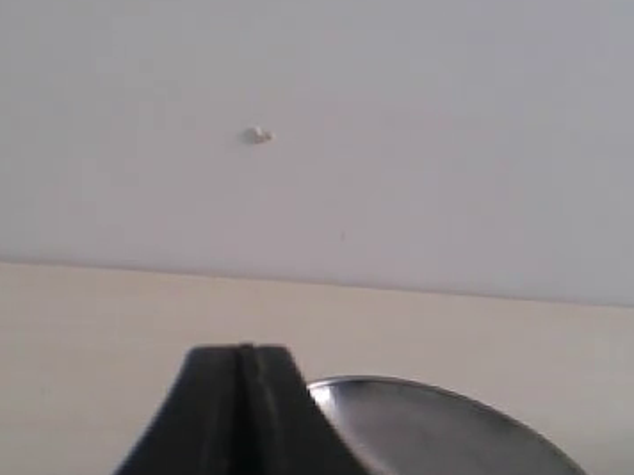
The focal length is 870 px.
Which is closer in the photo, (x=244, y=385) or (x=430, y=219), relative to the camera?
(x=244, y=385)

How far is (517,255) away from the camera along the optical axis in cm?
78.3

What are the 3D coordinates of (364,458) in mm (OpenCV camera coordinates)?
(27, 129, 530)

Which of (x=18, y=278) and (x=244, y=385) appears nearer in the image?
(x=244, y=385)

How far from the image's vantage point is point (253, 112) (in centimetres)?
67.0

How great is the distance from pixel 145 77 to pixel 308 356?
237 mm

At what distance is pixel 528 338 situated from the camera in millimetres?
731

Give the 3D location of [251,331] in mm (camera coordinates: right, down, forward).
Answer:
(-48, 69, 649)

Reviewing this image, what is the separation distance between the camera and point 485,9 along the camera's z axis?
2.219 feet

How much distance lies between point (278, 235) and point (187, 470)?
638 mm

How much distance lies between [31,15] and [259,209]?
0.233m

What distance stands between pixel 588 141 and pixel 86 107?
1.345 ft

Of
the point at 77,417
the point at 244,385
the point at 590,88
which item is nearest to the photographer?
the point at 244,385

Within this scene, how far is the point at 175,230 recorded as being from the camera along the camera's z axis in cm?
70.0

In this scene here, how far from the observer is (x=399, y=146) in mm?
711

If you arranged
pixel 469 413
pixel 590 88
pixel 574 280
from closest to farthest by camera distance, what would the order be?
pixel 469 413
pixel 590 88
pixel 574 280

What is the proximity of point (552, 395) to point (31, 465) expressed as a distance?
36.8 cm

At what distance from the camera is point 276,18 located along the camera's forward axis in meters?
0.642

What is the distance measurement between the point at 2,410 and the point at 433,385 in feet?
0.956

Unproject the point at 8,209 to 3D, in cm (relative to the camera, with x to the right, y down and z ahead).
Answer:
(-23.8, -2.1, 66.0)

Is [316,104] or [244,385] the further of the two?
[316,104]

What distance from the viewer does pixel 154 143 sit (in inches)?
26.08

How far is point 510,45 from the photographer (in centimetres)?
69.4
